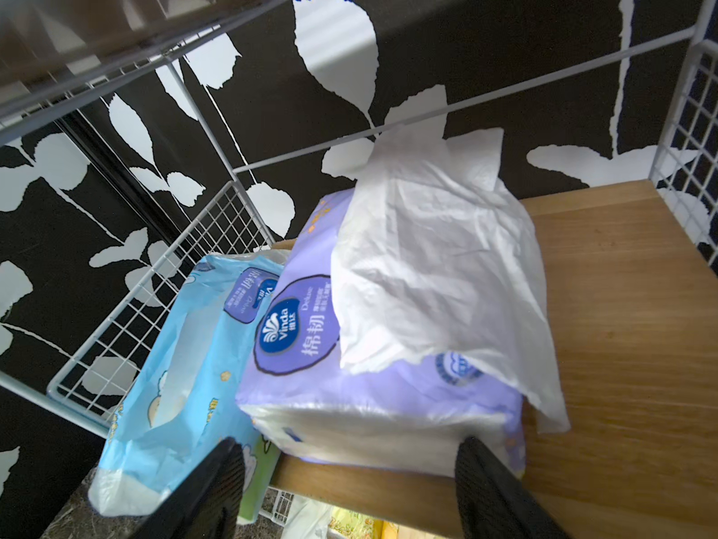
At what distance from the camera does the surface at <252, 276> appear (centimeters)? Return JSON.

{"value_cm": 19.2}

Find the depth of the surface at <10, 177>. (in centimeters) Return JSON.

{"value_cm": 43.8}

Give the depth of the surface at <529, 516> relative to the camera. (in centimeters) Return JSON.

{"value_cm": 6.3}

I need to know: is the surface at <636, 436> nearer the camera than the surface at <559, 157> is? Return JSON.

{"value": true}

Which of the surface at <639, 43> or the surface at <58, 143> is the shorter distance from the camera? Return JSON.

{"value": "surface at <639, 43>"}

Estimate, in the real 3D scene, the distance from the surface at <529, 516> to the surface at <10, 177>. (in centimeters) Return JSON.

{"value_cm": 70.5}

